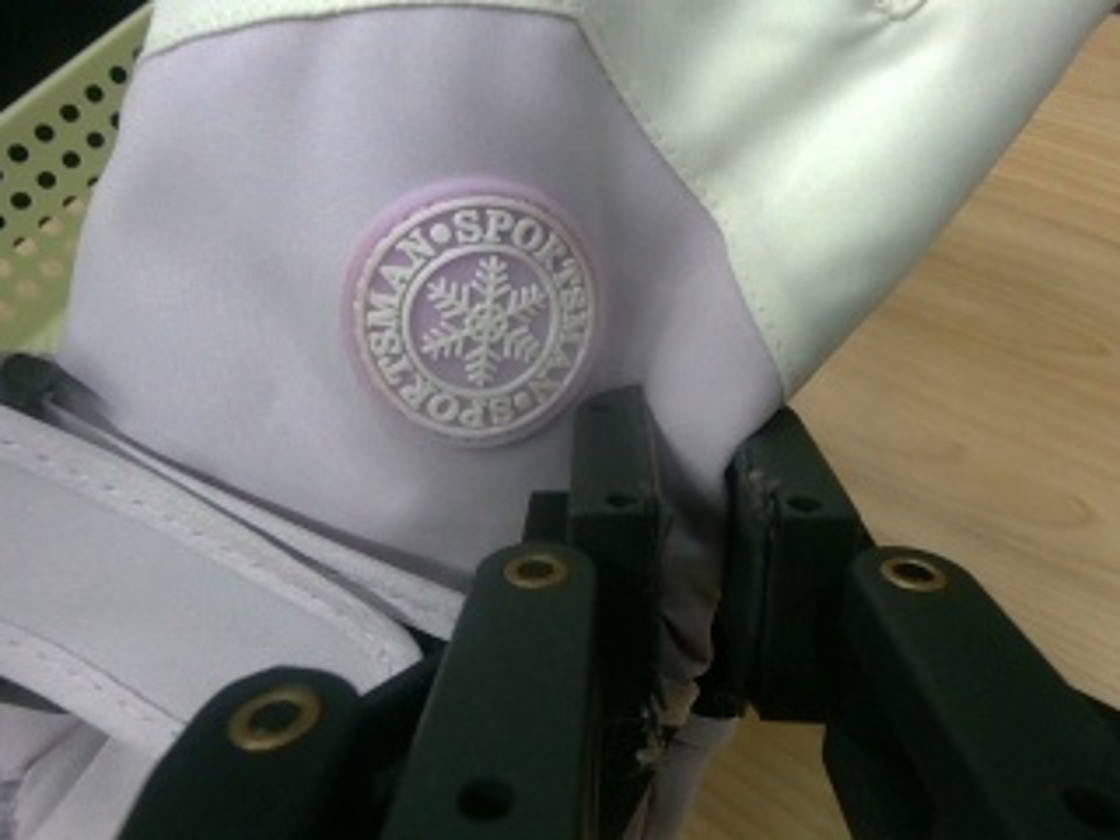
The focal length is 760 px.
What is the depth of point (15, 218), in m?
0.35
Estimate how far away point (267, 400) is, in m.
0.09
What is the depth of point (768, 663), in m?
0.08
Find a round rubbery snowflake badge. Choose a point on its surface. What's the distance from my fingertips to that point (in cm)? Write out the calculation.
Where the fingertips would meet: at (664, 463), depth ≈ 11.2 cm
Round rubbery snowflake badge: at (470, 313), depth ≈ 9.0 cm
Ahead = object depth − fingertip depth = 9.0 − 11.2 = -2.2 cm
Right of the fingertips ≈ -2.5 cm
Down from the fingertips ≈ -1.9 cm
Distance = √(ahead² + right² + down²) = √((-2.2)² + (-2.5)² + (-1.9)²) = 3.8 cm
